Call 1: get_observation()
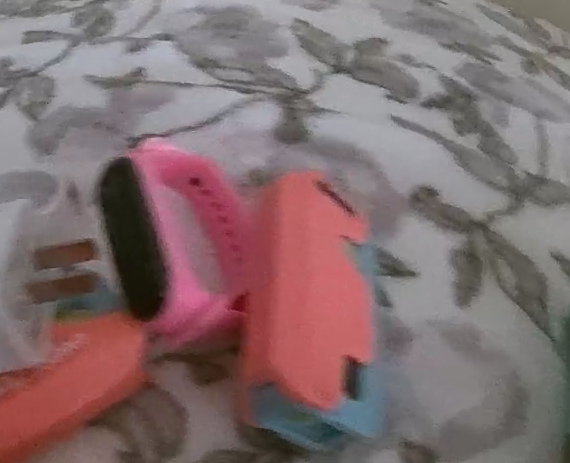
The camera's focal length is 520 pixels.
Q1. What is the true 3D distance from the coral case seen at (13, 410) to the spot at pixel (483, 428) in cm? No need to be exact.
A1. I get 12cm.

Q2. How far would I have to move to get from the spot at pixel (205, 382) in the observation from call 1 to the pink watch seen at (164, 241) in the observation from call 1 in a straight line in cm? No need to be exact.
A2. About 4cm apart.

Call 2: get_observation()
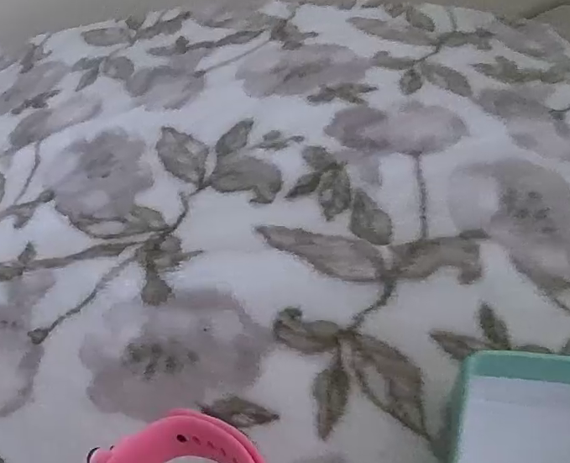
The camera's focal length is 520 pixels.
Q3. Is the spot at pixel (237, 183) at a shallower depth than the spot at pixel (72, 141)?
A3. yes

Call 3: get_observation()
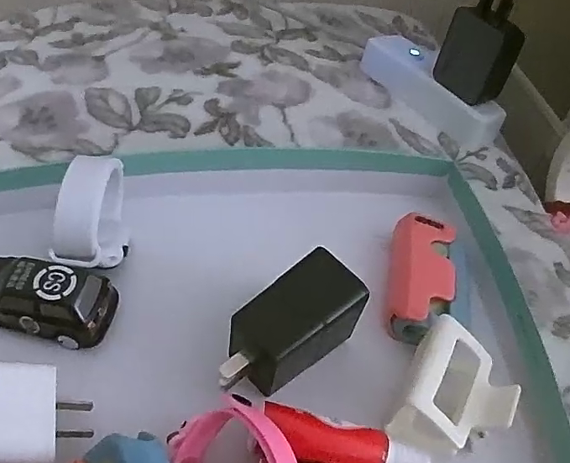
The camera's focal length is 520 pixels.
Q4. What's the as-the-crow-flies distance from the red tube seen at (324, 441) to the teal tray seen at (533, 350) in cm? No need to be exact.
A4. About 12cm.

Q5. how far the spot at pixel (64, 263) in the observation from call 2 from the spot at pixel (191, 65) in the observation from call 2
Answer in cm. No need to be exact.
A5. Somewhere around 16cm.

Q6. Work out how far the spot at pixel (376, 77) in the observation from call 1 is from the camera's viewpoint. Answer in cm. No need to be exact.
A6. That's 24cm.

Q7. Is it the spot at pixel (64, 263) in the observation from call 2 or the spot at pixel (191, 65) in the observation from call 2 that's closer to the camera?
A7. The nearer one is the spot at pixel (64, 263) in the observation from call 2.

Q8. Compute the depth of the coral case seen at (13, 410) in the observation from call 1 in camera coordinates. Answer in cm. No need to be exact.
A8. 10cm from the camera.

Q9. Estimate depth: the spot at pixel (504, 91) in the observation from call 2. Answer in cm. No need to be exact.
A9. 28cm or so.

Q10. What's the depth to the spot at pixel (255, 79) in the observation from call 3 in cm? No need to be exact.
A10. The depth is 38cm.

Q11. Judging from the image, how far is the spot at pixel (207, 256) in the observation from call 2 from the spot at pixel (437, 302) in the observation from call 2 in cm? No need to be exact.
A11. Somewhere around 9cm.

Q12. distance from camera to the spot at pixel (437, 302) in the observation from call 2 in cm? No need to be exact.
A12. It's 19cm away.

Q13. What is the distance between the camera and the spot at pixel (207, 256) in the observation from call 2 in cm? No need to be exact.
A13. The spot at pixel (207, 256) in the observation from call 2 sits about 22cm away.

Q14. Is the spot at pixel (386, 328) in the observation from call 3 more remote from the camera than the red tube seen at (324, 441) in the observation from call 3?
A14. yes

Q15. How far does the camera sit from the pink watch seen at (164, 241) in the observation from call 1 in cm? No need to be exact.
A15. That's 12cm.

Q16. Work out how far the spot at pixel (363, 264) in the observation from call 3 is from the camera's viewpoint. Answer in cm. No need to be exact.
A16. Approximately 27cm.

